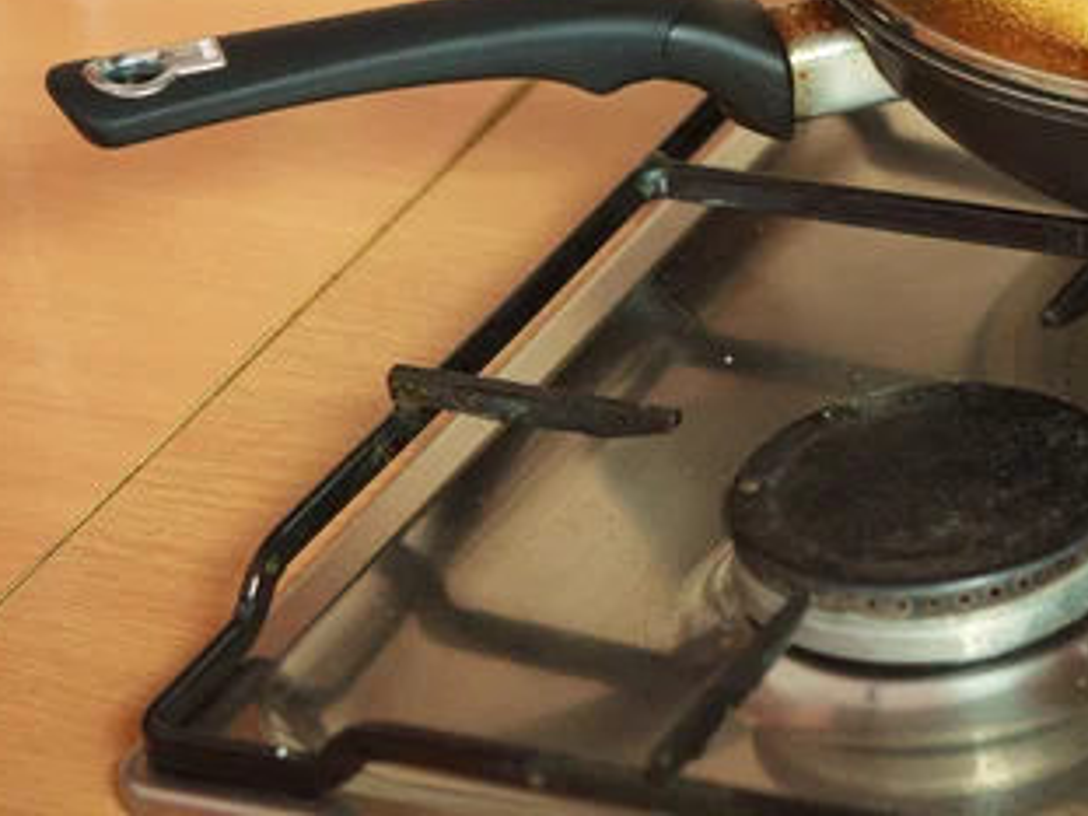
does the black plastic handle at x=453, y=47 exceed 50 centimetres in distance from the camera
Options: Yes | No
Yes
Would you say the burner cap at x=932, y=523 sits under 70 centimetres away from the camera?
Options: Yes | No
No
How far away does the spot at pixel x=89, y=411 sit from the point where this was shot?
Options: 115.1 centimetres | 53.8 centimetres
115.1 centimetres
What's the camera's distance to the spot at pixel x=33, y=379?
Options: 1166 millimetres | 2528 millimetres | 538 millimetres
1166 millimetres
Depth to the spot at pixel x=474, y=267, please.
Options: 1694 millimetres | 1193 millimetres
1193 millimetres
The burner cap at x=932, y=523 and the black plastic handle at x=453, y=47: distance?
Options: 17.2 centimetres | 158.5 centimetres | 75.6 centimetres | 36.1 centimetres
17.2 centimetres
